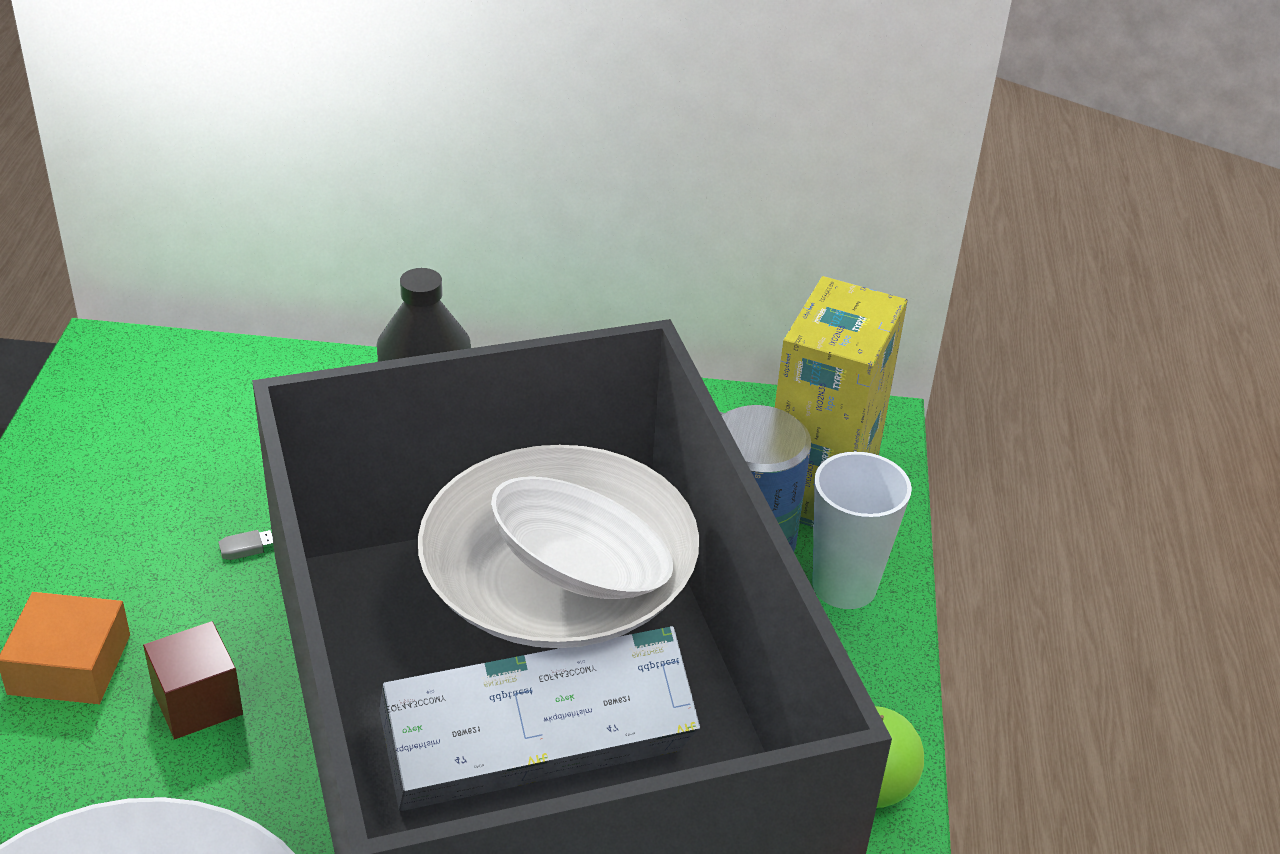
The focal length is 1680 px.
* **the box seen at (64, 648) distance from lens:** 1.13 meters
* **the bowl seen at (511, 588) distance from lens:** 1.14 meters
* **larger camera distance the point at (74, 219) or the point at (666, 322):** The point at (74, 219)
